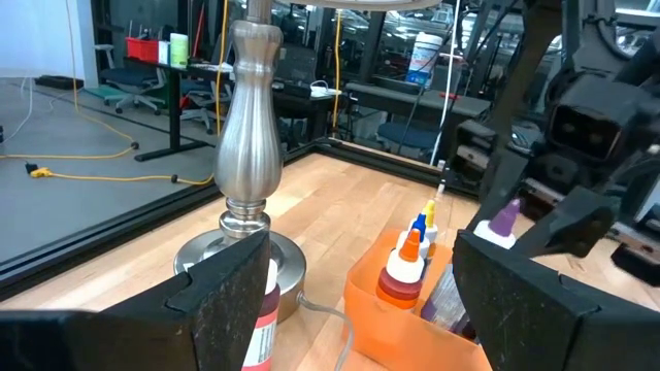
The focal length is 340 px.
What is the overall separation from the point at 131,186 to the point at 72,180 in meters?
0.371

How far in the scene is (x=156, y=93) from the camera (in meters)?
3.832

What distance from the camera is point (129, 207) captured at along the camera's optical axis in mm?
2078

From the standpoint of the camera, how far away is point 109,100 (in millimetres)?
3711

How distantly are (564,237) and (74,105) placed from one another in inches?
187.80

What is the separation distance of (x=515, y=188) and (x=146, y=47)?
2.896 metres

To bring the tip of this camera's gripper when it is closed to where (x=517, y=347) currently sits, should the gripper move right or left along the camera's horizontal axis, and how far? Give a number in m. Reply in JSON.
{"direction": "right", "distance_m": 0.031}

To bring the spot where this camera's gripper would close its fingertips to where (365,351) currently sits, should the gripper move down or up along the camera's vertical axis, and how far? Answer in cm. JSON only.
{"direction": "down", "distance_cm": 12.5}

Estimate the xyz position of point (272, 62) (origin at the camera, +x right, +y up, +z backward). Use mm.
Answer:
(-48, 101, -265)

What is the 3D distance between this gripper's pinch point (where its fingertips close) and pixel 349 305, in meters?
0.198

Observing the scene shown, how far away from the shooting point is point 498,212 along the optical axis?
0.253 meters

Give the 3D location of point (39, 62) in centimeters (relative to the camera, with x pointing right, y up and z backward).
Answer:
(-323.7, 140.4, -364.9)

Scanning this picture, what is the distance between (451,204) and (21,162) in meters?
3.004

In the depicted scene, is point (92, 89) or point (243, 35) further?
point (92, 89)

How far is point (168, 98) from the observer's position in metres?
2.767

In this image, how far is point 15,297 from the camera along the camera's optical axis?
27.8cm

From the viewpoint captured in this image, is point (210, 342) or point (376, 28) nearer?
point (210, 342)

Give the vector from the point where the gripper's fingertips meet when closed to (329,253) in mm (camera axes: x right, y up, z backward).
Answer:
(-14, -63, -324)

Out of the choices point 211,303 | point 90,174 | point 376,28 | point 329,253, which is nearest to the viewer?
point 211,303

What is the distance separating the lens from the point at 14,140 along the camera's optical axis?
2.666 metres

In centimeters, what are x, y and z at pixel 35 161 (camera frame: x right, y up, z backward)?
(-218.3, 20.6, -242.4)

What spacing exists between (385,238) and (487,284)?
0.286m

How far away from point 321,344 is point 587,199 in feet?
0.790

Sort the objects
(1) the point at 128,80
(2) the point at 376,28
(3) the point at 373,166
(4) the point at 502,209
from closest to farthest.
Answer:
(4) the point at 502,209 < (3) the point at 373,166 < (2) the point at 376,28 < (1) the point at 128,80

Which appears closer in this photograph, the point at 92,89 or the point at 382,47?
the point at 382,47

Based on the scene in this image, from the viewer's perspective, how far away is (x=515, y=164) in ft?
0.889

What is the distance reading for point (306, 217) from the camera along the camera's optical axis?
515 millimetres
